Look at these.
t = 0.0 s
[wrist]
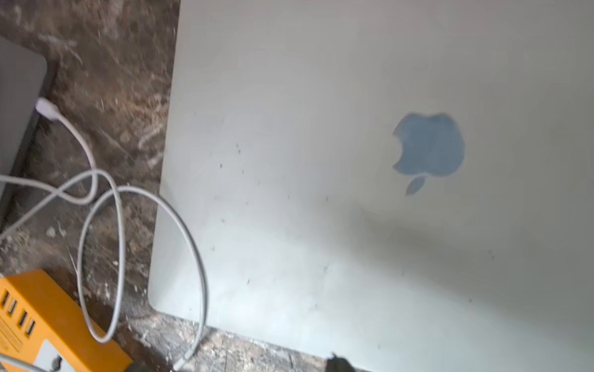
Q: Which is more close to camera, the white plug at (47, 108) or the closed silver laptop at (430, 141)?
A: the closed silver laptop
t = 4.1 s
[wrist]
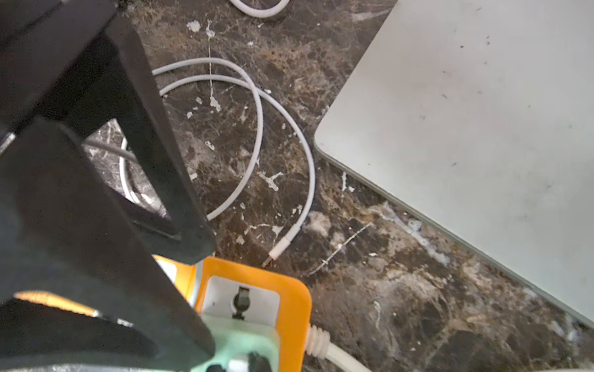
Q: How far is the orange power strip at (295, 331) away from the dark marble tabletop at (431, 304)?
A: 7.8 centimetres
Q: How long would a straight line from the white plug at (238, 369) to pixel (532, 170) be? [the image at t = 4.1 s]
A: 17.3 centimetres
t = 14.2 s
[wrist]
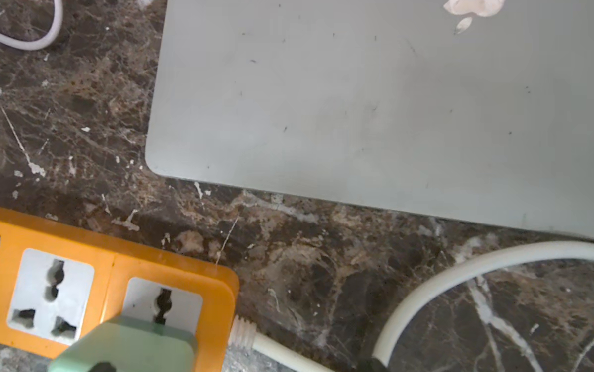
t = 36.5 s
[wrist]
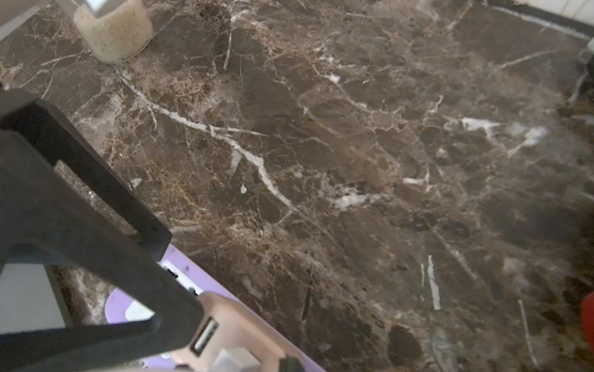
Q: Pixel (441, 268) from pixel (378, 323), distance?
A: 4.3 centimetres
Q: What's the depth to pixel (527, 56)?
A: 25.3 centimetres
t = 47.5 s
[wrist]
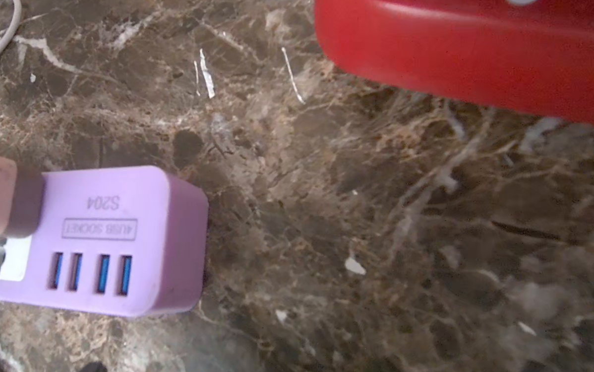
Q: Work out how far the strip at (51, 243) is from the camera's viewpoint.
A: 11.2 centimetres
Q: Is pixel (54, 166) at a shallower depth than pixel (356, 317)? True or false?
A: false
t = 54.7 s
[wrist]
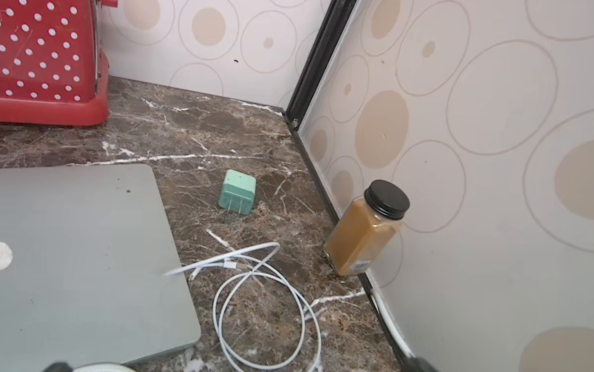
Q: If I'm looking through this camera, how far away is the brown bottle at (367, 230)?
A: 36.0 centimetres
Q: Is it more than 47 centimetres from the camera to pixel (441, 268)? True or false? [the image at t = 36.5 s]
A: false
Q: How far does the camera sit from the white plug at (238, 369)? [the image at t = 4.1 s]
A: 9.5 centimetres
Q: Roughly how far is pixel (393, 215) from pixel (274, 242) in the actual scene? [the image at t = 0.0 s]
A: 6.2 centimetres
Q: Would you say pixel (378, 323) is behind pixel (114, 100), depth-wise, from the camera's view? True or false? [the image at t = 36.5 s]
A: false
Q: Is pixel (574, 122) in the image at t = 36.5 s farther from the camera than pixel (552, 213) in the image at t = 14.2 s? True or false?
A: true
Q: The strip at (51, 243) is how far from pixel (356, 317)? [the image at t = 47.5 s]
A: 11.6 centimetres
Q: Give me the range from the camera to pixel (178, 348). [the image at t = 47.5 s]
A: 12.6 centimetres
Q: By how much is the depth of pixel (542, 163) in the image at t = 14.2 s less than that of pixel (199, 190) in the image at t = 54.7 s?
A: 22.4 centimetres
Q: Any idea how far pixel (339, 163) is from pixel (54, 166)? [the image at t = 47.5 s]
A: 14.8 centimetres
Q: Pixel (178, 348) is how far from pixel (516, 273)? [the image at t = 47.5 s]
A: 11.9 centimetres
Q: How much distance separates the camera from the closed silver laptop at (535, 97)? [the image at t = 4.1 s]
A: 20.1 centimetres
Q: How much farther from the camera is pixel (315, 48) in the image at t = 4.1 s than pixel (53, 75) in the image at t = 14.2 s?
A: 5.3 centimetres
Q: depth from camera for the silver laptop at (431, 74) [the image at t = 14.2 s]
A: 17.7 centimetres
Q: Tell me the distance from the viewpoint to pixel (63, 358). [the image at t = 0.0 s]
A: 18.9 centimetres
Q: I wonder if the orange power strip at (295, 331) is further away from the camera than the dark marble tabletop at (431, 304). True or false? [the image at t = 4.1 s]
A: false
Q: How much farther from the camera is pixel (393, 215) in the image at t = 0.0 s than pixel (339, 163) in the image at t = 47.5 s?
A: 4.3 centimetres
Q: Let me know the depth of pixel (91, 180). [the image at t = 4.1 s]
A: 5.4 centimetres
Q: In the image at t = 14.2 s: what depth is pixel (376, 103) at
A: 17.2 centimetres
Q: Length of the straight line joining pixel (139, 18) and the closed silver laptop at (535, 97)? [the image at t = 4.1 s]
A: 23.9 centimetres
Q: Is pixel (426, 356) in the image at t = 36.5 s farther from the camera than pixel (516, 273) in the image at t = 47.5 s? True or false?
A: true
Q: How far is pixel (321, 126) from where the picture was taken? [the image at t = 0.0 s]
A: 18.6 centimetres
